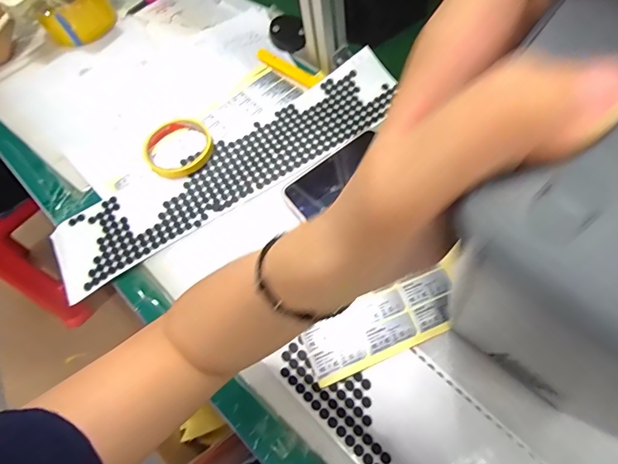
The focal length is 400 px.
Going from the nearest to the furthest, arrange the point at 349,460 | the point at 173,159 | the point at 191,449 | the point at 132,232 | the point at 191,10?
1. the point at 349,460
2. the point at 132,232
3. the point at 173,159
4. the point at 191,10
5. the point at 191,449

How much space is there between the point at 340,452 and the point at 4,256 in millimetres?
1075

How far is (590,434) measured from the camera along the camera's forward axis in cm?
32.0

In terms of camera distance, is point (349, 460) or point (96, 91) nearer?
point (349, 460)

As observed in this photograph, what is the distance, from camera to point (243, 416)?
399 millimetres

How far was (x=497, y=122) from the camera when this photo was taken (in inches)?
2.94

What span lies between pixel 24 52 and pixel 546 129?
865 millimetres

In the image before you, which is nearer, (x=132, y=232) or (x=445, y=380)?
(x=445, y=380)

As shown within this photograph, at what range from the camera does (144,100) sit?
1.988 ft

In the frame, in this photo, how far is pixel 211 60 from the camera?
62.3 centimetres

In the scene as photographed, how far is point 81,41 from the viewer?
70.4 cm

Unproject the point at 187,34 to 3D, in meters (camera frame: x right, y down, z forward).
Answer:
(-0.187, -0.306, 0.647)

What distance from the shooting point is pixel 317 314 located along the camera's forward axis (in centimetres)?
20.2

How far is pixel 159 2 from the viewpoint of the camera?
720 millimetres

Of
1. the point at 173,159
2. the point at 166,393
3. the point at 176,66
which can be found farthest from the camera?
the point at 176,66

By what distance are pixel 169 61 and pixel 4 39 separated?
263 millimetres

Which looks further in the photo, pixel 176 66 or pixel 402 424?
pixel 176 66

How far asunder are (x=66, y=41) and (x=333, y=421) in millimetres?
723

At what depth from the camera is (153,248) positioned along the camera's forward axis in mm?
492

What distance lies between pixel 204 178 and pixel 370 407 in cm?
33.8

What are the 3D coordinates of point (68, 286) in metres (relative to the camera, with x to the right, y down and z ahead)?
(-0.272, 0.062, 0.486)

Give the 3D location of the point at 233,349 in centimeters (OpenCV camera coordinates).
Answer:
(-4.9, 7.8, 27.4)

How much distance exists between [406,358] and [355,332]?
0.06 m
